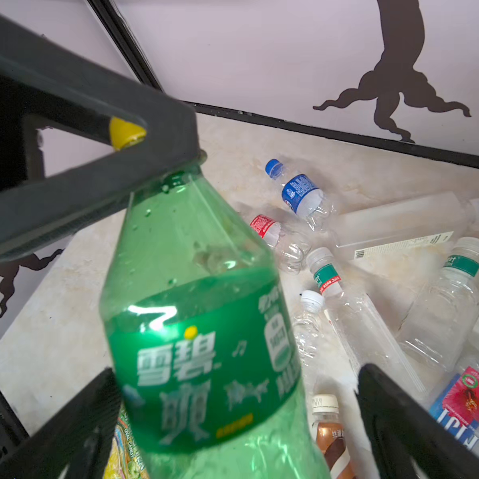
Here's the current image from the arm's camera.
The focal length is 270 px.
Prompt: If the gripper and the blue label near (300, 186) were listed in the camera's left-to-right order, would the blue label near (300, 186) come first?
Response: No

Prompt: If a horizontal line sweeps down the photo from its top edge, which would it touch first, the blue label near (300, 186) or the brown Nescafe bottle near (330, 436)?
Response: The blue label

